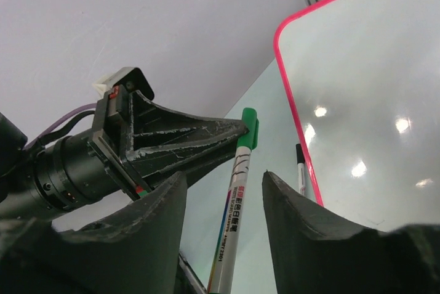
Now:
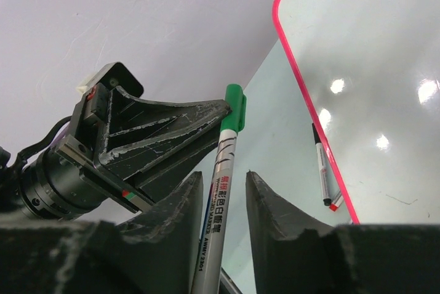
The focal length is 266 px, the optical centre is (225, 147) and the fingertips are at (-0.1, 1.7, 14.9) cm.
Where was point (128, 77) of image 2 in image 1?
[143, 83]
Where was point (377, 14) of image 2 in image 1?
[363, 55]
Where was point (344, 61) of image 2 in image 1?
[332, 92]
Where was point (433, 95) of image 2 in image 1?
[404, 130]
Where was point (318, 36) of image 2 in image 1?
[311, 67]
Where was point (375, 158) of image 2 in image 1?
[352, 181]
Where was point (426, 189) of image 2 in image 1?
[394, 212]
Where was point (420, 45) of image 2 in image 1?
[396, 85]
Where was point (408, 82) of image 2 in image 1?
[384, 116]
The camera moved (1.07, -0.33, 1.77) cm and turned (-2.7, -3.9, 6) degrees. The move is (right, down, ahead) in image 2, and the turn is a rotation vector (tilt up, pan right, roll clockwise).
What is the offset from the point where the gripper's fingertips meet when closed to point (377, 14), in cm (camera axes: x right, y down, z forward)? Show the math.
In image 1: (363, 55)
Lens distortion: small
Corrected for the turn = (363, 55) rotated by (2.7, 3.9, -6) degrees = (378, 21)
Parallax in y = 21 - 14 = 7 px, too small to triangulate
Depth by eye: about 20.1 cm
Right of the camera: about 11.7 cm
Down from the camera: about -10.2 cm
Offset = (right, down, depth) - fingertips = (11.7, -10.2, 20.1) - (-0.1, 1.7, 14.9) = (11.8, -11.9, 5.2) cm
Would closing now pinch that exact spot? no
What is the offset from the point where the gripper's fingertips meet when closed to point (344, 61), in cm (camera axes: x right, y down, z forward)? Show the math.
In image 1: (332, 92)
Lens distortion: small
Corrected for the turn = (332, 92) rotated by (2.7, 3.9, -6) degrees = (348, 65)
Parallax in x = 348 - 344 = 4 px, too small to triangulate
Depth by eye: about 22.2 cm
Right of the camera: about 10.1 cm
Down from the camera: about -7.2 cm
Offset = (right, down, depth) - fingertips = (10.1, -7.2, 22.2) - (-0.1, 1.7, 14.9) = (10.2, -8.9, 7.3) cm
Would closing now pinch that exact spot? no
